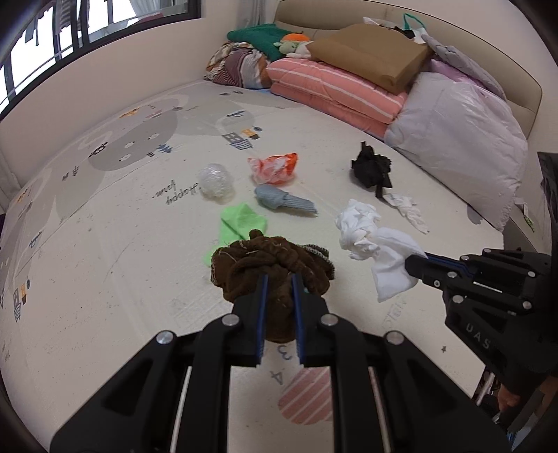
- Camera distance of the cream play mat @ column 104, row 251? No need to be exact. Write numbers in words.
- thirty-two centimetres
- Camera distance of the green cloth @ column 241, row 223? No need to be exact. Write numbers in words.
- thirty-five centimetres
- Camera distance of the pink striped quilt @ column 331, row 87? No need to be exact. Write numbers in words.
- sixty-two centimetres
